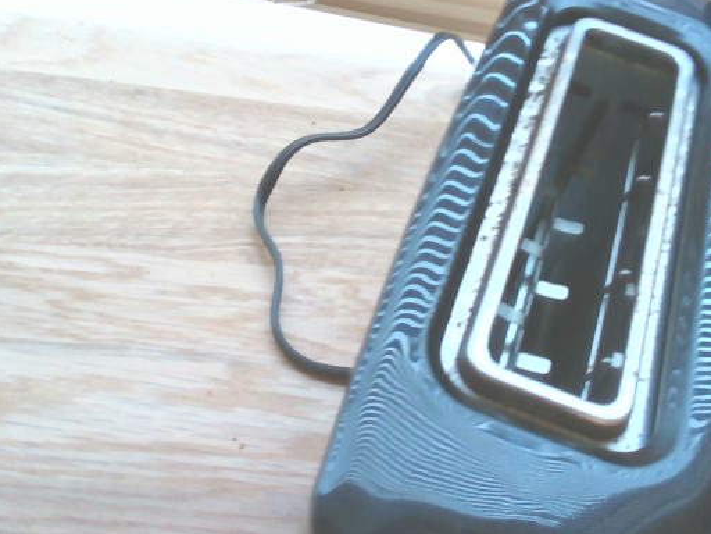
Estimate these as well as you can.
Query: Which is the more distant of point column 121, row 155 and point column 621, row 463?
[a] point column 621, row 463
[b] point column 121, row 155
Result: b
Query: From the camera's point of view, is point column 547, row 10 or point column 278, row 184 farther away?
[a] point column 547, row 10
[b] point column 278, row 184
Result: b
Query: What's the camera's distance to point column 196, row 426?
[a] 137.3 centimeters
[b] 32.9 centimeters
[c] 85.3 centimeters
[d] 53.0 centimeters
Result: b
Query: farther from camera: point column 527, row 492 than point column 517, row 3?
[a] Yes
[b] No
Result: b
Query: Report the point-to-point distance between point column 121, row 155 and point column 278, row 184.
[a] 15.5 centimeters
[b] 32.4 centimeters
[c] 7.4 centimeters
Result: c
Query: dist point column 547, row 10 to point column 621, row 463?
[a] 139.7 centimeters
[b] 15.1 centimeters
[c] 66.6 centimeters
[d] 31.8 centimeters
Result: b
